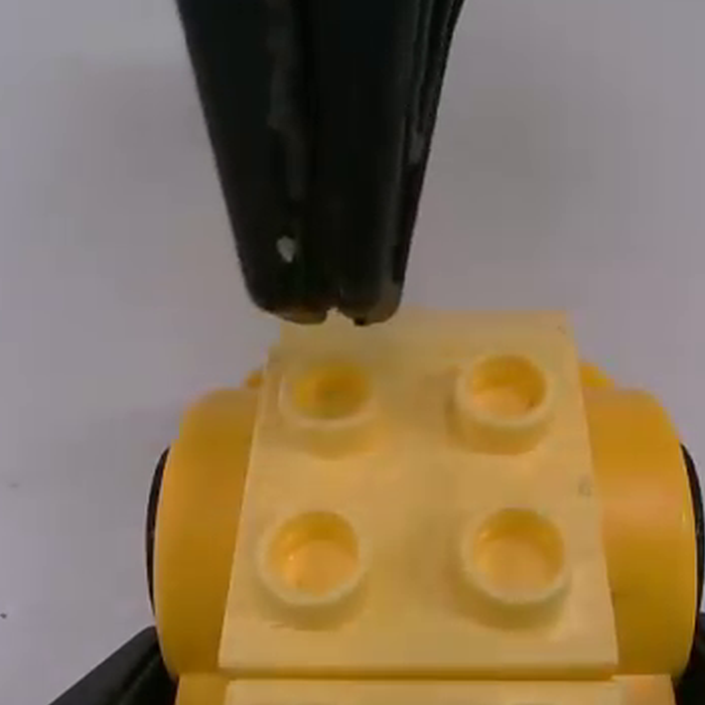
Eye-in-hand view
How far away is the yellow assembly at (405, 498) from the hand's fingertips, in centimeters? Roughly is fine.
3

